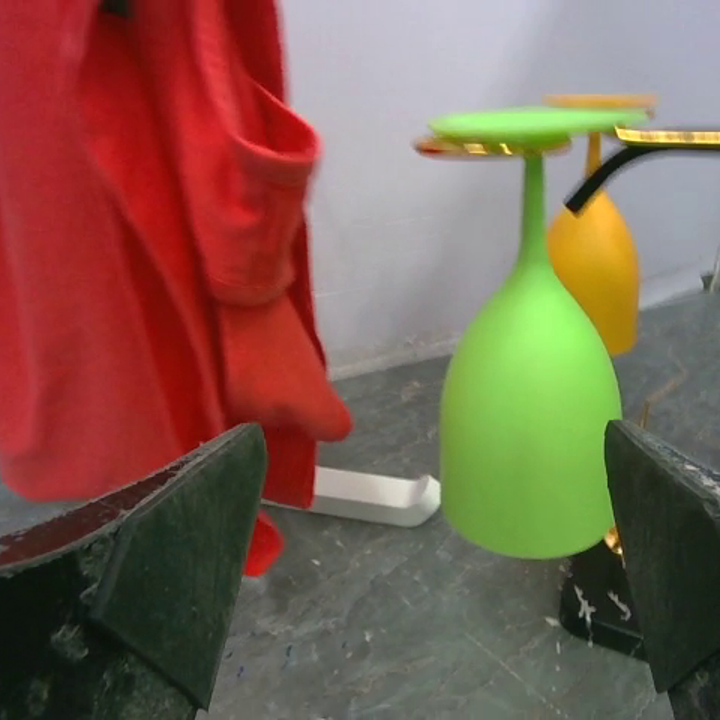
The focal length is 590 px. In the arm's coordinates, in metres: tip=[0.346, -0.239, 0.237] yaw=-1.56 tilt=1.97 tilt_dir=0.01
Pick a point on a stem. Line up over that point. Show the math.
Stem: pixel (531, 255)
Going straight down, the gripper lands: below the image
Gap right in the image ≈ 0.037 m
Gap up in the image ≈ 0.092 m
Image right, in the arm's axes = (cos(yaw), sin(yaw)) = (cos(-1.56), sin(-1.56)) = (0.011, -1.000)
Image up, in the arm's axes = (-sin(yaw), cos(yaw)) = (1.000, 0.011)
Move = gap right × image right + gap up × image up = 0.037 × (0.011, -1.000) + 0.092 × (1.000, 0.011) = (0.092, -0.036) m
Target = tip + move = (0.346, -0.239) + (0.092, -0.036) = (0.438, -0.275) m
Length of the move = √(0.092² + (-0.036)²) = 0.099 m
Lined up already (within 0.02 m)? 0.099 ≥ 0.02, so no
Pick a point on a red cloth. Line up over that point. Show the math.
Red cloth: pixel (135, 156)
Going straight down, the gripper lands: below the image
Gap right in the image ≈ -0.100 m
Gap up in the image ≈ 0.084 m
Image right, in the arm's axes = (cos(yaw), sin(yaw)) = (cos(-1.56), sin(-1.56)) = (0.011, -1.000)
Image up, in the arm's axes = (-sin(yaw), cos(yaw)) = (1.000, 0.011)
Move = gap right × image right + gap up × image up = -0.100 × (0.011, -1.000) + 0.084 × (1.000, 0.011) = (0.083, 0.101) m
Target = tip + move = (0.346, -0.239) + (0.083, 0.101) = (0.429, -0.138) m
Length of the move = √(0.083² + 0.101²) = 0.131 m
Lined up already (within 0.02 m)? 0.131 ≥ 0.02, so no
